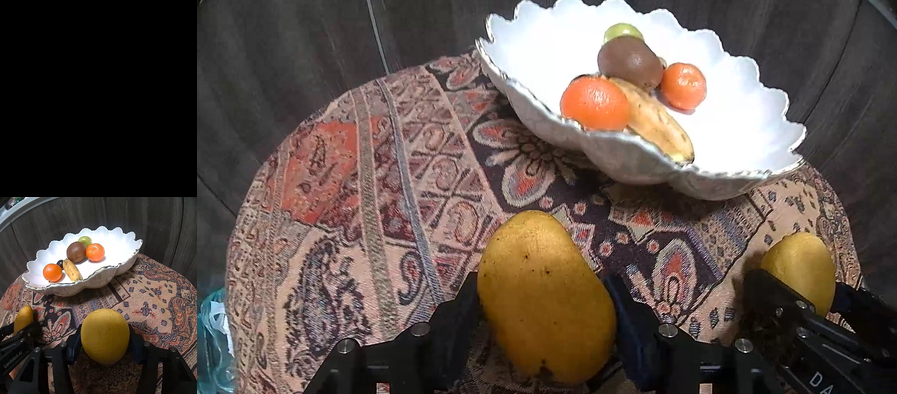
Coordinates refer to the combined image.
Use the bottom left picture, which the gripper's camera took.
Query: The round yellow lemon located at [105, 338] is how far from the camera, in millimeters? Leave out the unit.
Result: 73
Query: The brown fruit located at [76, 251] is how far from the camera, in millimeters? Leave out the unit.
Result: 210
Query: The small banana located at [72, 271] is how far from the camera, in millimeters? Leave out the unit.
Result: 177
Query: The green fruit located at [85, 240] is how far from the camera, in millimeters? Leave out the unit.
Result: 252
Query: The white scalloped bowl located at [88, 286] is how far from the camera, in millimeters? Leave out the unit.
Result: 131
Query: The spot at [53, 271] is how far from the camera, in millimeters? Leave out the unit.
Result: 178
